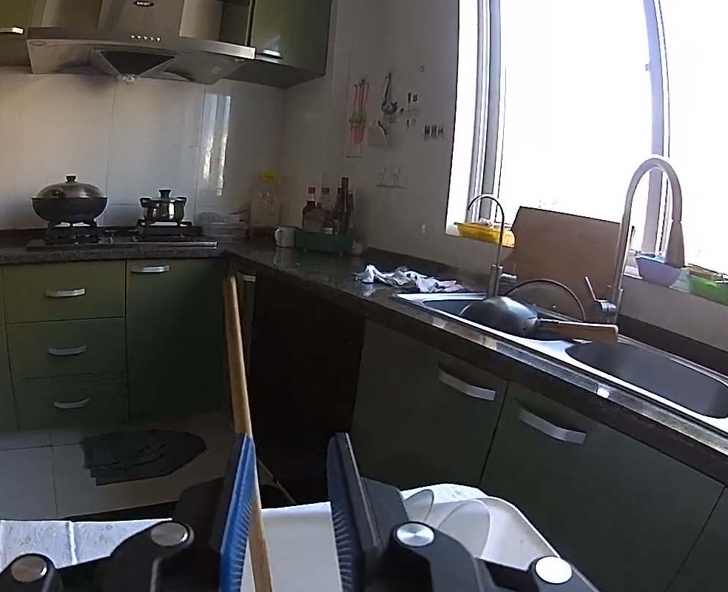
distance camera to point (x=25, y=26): 1.17 metres.
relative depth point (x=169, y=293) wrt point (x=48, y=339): 0.26 metres.
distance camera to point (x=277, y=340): 1.41 metres.
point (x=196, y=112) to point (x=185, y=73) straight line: 0.23 metres.
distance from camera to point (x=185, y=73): 1.86 metres.
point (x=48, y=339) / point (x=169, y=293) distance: 0.50 metres.
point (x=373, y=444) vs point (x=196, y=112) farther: Point (x=196, y=112).
